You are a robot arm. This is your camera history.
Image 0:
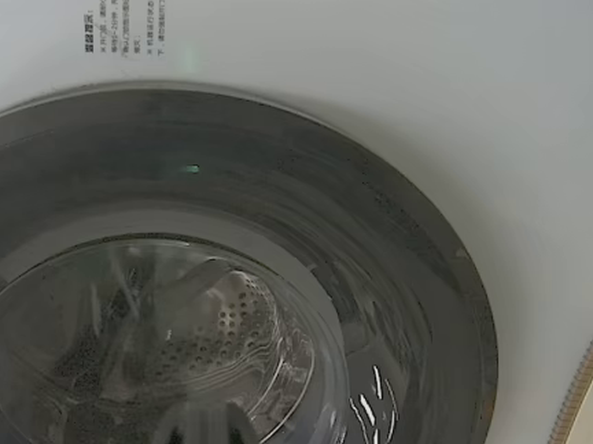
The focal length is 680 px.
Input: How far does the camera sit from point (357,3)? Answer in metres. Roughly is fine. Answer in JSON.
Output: {"result_m": 0.40}
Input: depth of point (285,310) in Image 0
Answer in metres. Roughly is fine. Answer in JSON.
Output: {"result_m": 0.49}
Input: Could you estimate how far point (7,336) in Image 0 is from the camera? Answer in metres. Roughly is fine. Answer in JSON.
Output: {"result_m": 0.44}
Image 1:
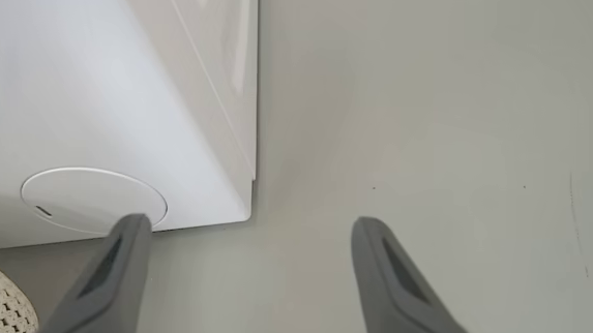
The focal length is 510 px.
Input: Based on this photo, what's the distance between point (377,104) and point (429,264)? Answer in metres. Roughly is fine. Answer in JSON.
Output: {"result_m": 0.15}
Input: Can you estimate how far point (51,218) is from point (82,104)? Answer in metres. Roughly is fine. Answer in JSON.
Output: {"result_m": 0.16}
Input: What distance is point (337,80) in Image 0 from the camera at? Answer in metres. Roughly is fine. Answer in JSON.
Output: {"result_m": 0.41}
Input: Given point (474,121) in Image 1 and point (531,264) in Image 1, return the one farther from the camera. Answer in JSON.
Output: {"result": "point (474,121) in Image 1"}
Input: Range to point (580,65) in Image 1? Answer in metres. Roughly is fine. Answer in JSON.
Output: {"result_m": 0.42}
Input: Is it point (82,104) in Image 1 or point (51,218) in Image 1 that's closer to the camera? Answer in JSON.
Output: {"result": "point (82,104) in Image 1"}
